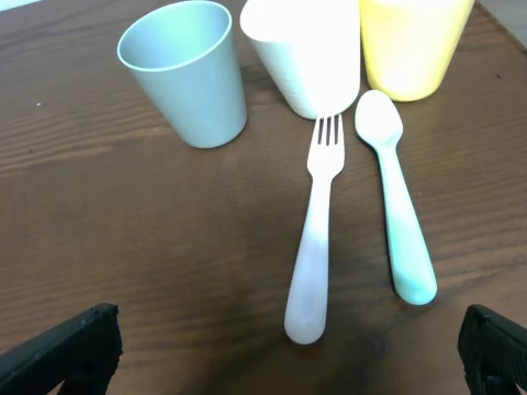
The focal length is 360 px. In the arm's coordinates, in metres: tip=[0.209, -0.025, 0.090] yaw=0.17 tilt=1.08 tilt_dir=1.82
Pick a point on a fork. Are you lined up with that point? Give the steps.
Fork: pixel (307, 300)
Where the gripper would land if it went straight down: (312, 382)
Offset right in the image ≈ 0.000 m
Offset up in the image ≈ 0.040 m
Image right, in the arm's axes = (cos(yaw), sin(yaw)) = (cos(0.17), sin(0.17)) = (0.986, 0.169)
Image up, in the arm's axes = (-sin(yaw), cos(yaw)) = (-0.169, 0.986)
Move = offset right * image right + offset up * image up = 0.000 * (0.986, 0.169) + 0.040 * (-0.169, 0.986) = (-0.007, 0.039) m
New position = tip + move = (0.209, -0.025) + (-0.007, 0.039) = (0.202, 0.014) m
Length of the move = sqrt((-0.007)^2 + 0.039^2) = 0.040 m
Lined up (within 0.02 m)? 0.040 >= 0.02, so no
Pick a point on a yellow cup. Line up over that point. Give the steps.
Yellow cup: pixel (410, 27)
Where the gripper would land if it went straight down: (312, 382)
Offset right in the image ≈ 0.073 m
Offset up in the image ≈ 0.184 m
Image right, in the arm's axes = (cos(yaw), sin(yaw)) = (cos(0.17), sin(0.17)) = (0.986, 0.169)
Image up, in the arm's axes = (-sin(yaw), cos(yaw)) = (-0.169, 0.986)
Move = offset right * image right + offset up * image up = 0.073 * (0.986, 0.169) + 0.184 * (-0.169, 0.986) = (0.041, 0.194) m
New position = tip + move = (0.209, -0.025) + (0.041, 0.194) = (0.250, 0.169) m
Length of the move = sqrt(0.041^2 + 0.194^2) = 0.198 m
Lined up already (within 0.02 m)? 0.198 >= 0.02, so no
